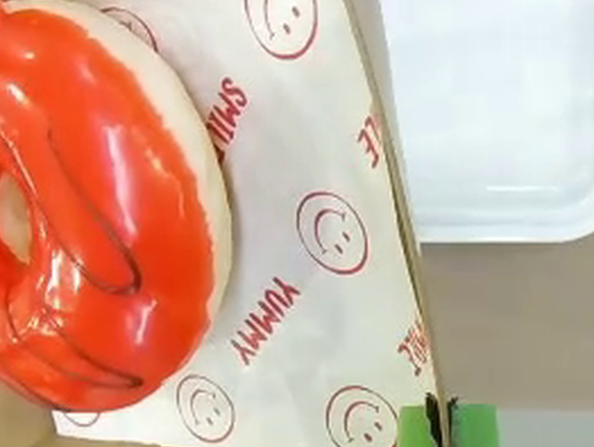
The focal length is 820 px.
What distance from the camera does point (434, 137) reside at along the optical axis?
18.26 inches

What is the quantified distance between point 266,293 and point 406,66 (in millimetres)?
311

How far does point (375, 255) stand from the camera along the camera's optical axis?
15.3cm

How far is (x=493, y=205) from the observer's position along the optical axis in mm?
463

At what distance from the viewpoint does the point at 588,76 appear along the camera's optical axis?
1.418ft

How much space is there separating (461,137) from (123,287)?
0.344 m

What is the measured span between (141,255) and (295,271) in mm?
34

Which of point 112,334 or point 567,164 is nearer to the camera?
point 112,334

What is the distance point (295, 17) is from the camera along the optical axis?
0.142 meters

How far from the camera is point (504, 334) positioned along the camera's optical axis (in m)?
0.507

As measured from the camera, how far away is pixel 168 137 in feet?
0.461

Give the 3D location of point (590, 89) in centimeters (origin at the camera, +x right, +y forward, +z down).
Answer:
(16.3, 43.3, -7.5)

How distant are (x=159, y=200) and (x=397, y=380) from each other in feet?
0.197

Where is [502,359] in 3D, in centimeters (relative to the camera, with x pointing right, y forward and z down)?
(13.2, 51.4, 8.8)

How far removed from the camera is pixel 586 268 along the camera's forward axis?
483mm

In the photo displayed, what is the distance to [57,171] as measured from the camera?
14.1cm

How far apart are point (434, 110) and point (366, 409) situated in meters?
0.315

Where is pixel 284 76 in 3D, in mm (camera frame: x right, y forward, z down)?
(-2, 148, -27)

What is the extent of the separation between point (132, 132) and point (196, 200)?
16 millimetres
